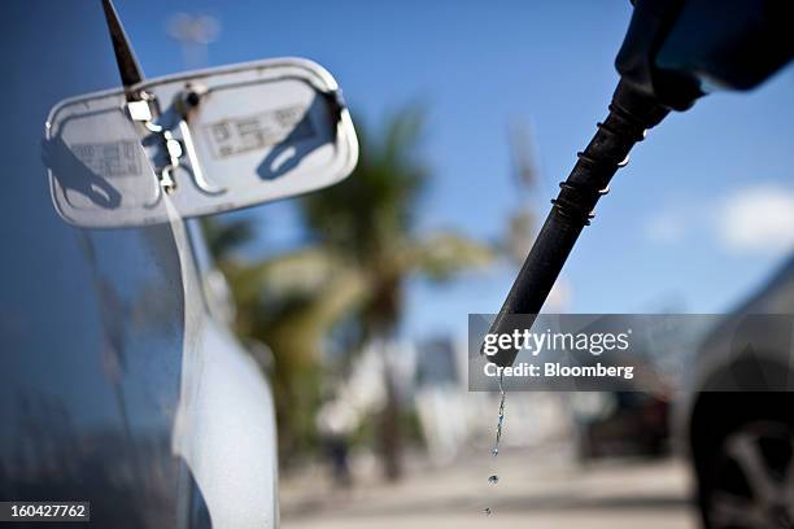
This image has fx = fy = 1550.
the warning label sticker at (258, 131) z-depth (meters) = 0.989
the point at (35, 320) camera range (meters) = 0.818
straight-line distance the black fuel nozzle at (575, 206) to the point at (214, 97) (meters) = 0.259
camera-to-black fuel nozzle at (575, 206) distance (meters) = 0.869
real distance the warning label sticker at (258, 131) to the point at (53, 309) (meters) = 0.213
depth at the point at (87, 110) (meters) = 0.910
the point at (214, 97) depth estimate (meters) = 0.990
